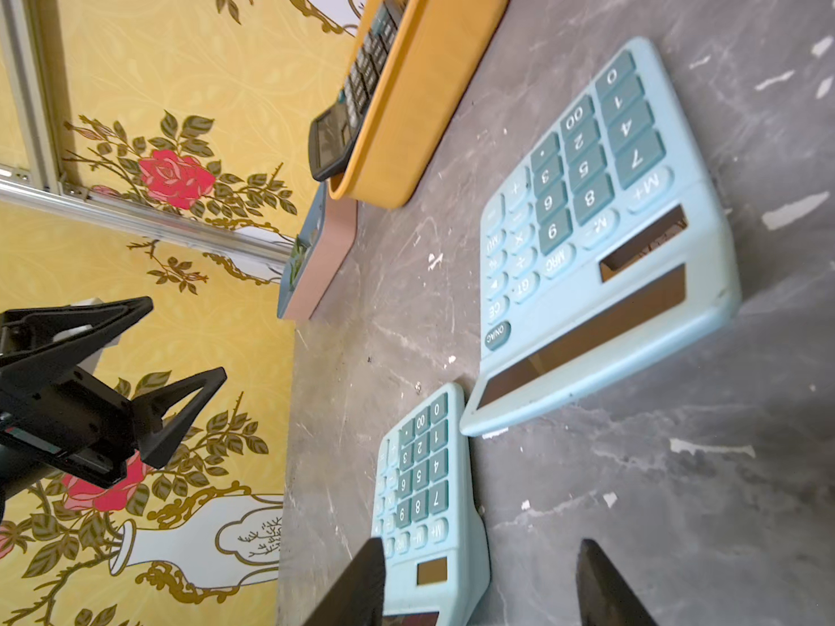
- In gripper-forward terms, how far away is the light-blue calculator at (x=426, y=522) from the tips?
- Approximately 8.2 cm
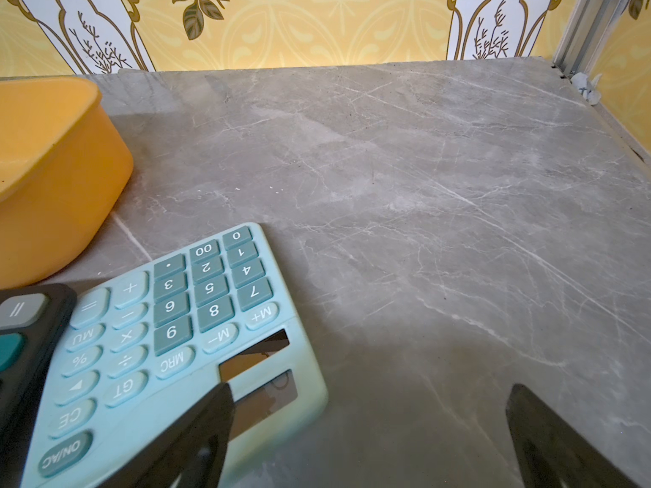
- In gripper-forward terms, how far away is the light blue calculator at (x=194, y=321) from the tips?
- Approximately 5.5 cm
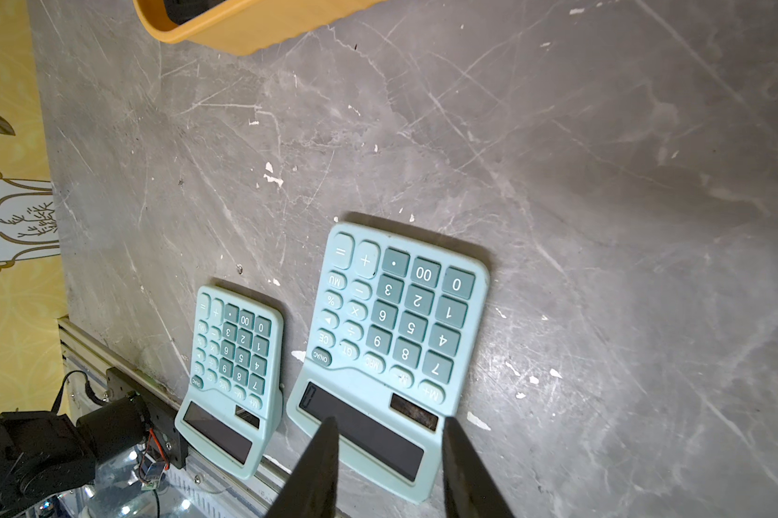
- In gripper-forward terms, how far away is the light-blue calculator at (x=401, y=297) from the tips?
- Approximately 11.4 cm
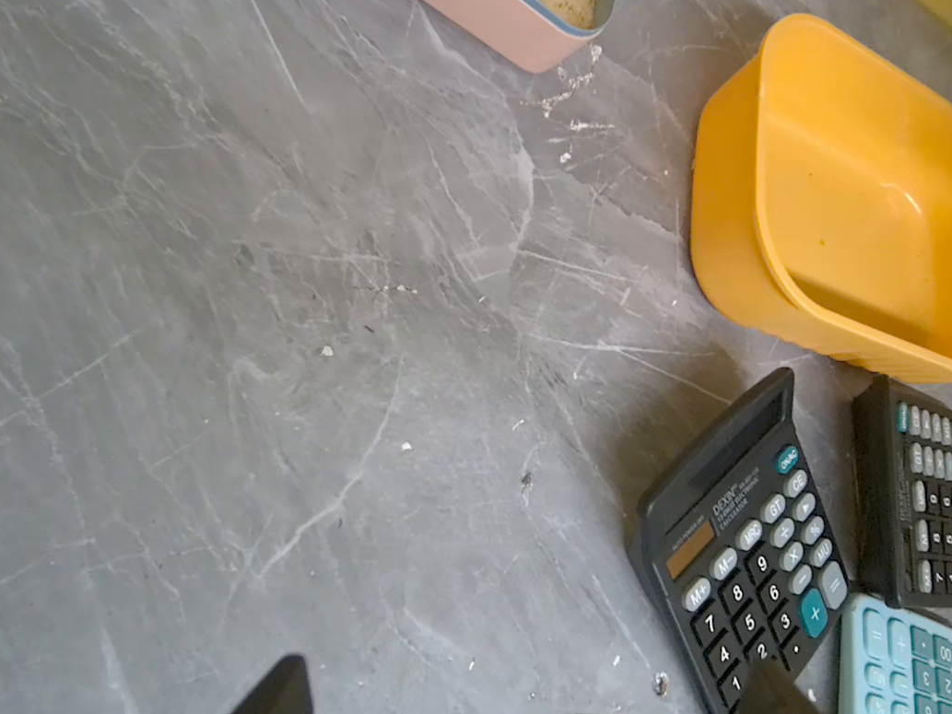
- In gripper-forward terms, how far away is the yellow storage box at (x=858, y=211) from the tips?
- Approximately 35.9 cm
